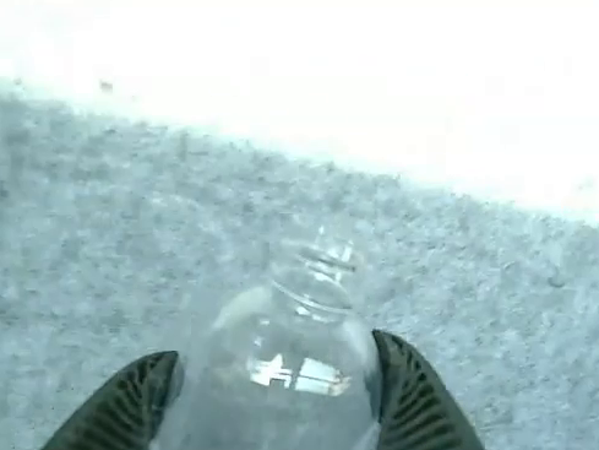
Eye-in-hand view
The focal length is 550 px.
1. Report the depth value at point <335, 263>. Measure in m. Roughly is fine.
~0.16 meters
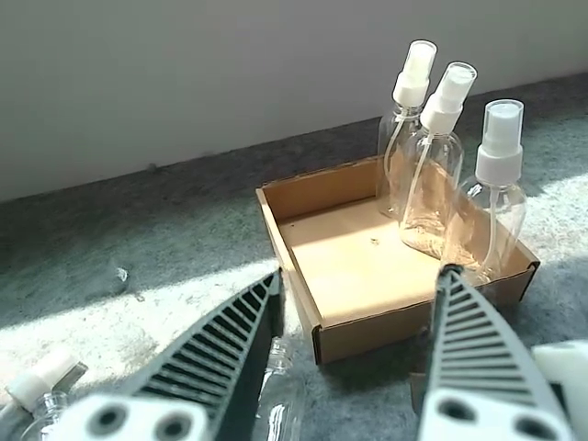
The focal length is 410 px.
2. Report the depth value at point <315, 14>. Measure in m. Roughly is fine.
~0.41 meters
